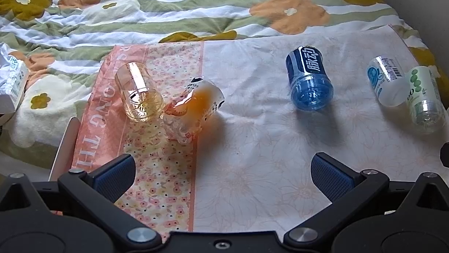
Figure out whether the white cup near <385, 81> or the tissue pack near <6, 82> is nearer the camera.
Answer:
The nearer one is the white cup.
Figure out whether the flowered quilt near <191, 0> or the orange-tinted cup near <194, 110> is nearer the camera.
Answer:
The nearer one is the orange-tinted cup.
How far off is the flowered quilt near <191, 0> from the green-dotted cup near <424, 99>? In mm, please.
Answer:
Around 875 mm.
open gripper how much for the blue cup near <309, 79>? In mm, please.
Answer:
That'd be about 58 mm.
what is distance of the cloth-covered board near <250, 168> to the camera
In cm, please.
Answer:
Estimated at 35.0 cm.
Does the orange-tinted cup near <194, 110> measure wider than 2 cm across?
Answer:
yes
